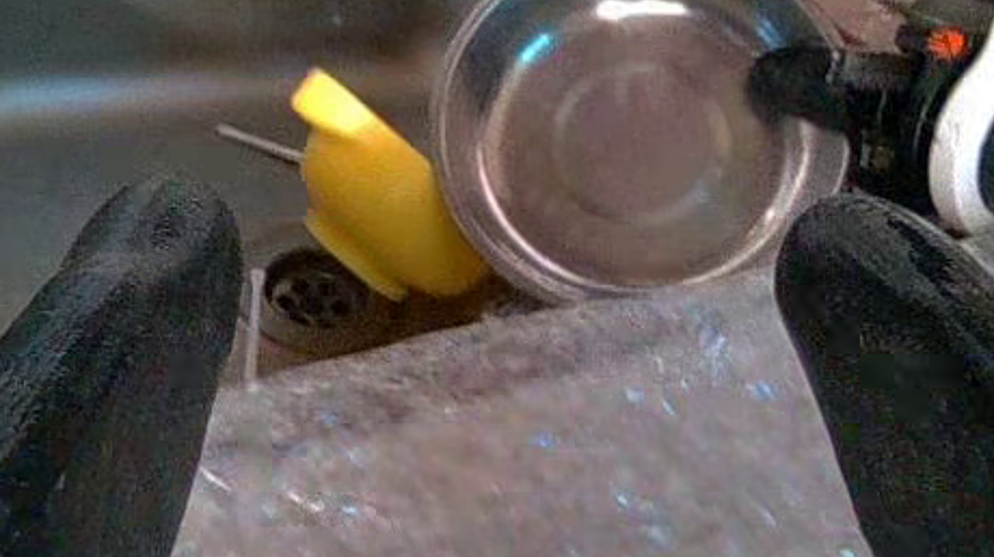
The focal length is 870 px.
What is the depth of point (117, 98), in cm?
43.3
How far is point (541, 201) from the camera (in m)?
0.354
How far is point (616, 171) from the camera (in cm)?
35.3
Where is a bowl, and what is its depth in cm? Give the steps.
Pixel: (629, 119)
Endpoints: (434, 147), (745, 95)
Size in pixels = √((745 - 434)² + (147 - 95)²) = 315 px
Physical size ≈ 12.7 cm
Distance from the camera = focal length · physical size / size in pixels = 870 · 12.7 / 315 = 35.1 cm
